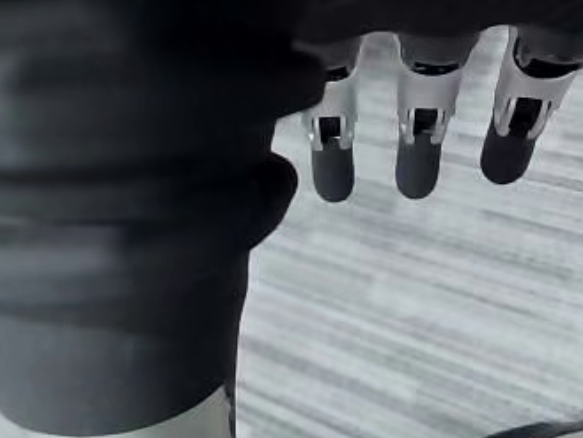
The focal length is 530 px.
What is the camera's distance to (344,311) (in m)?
0.62

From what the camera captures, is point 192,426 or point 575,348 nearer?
point 192,426

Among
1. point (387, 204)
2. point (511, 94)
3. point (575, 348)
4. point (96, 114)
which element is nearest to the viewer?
point (96, 114)

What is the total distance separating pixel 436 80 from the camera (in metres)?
0.15

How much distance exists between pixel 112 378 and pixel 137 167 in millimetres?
26

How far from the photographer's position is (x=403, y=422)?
55.5cm

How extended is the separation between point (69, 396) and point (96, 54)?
39mm

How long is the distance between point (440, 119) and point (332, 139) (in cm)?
3.5

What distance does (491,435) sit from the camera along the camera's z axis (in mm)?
512

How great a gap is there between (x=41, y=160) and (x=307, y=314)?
606 millimetres

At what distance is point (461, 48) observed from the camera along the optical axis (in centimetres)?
13.4

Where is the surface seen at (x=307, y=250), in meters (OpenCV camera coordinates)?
(0.021, 0.040, 0.669)

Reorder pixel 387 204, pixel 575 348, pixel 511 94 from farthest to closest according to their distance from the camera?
1. pixel 387 204
2. pixel 575 348
3. pixel 511 94

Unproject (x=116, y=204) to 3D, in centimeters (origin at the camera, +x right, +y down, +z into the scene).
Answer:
(-1.7, -0.1, 5.6)

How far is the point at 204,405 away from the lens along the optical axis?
71mm

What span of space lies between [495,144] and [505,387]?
426 mm

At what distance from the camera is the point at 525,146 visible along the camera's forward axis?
0.17 metres

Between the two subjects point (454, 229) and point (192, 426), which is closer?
point (192, 426)

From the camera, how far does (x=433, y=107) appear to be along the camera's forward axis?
0.17 m

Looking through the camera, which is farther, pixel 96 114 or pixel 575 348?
pixel 575 348

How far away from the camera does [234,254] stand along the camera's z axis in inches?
2.59

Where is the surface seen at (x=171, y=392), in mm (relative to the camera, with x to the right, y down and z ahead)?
(-15, 22, 67)
